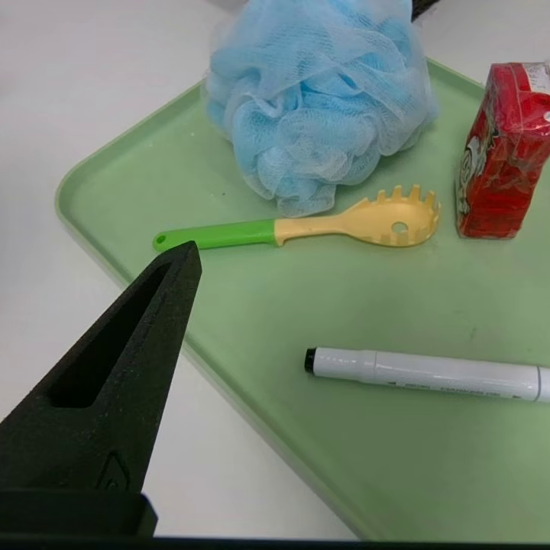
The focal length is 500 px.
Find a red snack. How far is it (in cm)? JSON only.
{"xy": [519, 127], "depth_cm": 22.4}
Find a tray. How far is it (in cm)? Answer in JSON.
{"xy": [437, 467], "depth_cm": 23.7}
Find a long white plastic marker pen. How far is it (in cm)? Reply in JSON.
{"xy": [525, 383], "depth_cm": 24.0}
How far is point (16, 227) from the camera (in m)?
0.33
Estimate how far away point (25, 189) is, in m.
0.35
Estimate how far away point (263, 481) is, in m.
0.24
